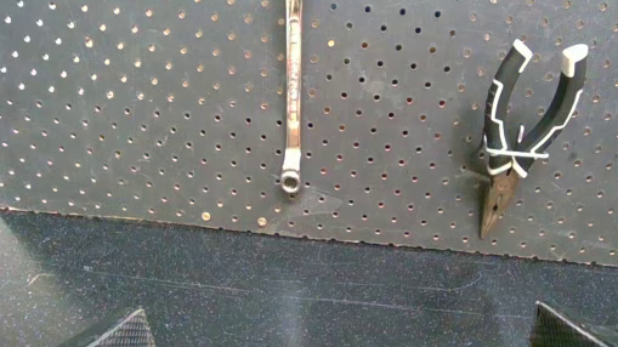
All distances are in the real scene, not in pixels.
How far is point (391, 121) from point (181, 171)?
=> approximately 188 mm
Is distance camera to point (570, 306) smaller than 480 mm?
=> yes
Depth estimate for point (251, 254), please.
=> approximately 342 mm
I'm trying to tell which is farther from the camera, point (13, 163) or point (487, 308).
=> point (13, 163)
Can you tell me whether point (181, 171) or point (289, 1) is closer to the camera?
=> point (289, 1)
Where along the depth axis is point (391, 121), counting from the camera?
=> approximately 317 mm
